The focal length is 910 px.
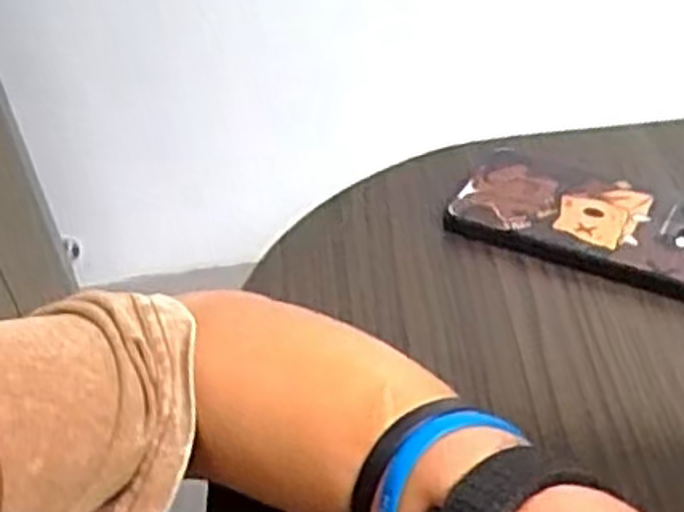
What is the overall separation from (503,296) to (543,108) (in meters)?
0.141

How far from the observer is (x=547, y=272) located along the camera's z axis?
0.490 metres

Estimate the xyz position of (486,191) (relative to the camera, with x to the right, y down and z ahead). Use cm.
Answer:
(8.4, -3.8, 53.1)

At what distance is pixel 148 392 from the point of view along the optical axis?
33.1cm

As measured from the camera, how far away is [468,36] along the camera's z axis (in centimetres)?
46.3

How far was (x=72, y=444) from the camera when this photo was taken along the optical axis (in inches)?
11.96

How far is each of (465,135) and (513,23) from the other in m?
0.129

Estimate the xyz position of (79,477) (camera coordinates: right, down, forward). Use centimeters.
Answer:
(-8.8, 7.4, 30.8)

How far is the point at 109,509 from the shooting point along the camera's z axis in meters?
0.339

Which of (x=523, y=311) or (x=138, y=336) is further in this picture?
(x=523, y=311)

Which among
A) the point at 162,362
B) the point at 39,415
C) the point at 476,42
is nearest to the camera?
the point at 39,415

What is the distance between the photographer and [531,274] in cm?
49.3

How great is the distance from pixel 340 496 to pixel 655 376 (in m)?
0.192

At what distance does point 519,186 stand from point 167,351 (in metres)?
0.262

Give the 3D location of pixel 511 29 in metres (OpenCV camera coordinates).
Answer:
(0.088, -0.118, 0.471)

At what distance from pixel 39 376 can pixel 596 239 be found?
0.995ft

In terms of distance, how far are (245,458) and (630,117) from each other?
37.7 cm

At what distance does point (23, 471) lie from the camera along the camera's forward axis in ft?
0.939

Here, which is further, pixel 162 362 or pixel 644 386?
pixel 644 386

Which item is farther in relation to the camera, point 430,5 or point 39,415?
point 430,5

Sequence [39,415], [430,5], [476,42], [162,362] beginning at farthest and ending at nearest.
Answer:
[476,42], [430,5], [162,362], [39,415]

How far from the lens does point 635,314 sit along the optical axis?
46.2 centimetres

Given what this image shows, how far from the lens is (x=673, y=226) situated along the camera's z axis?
490 mm
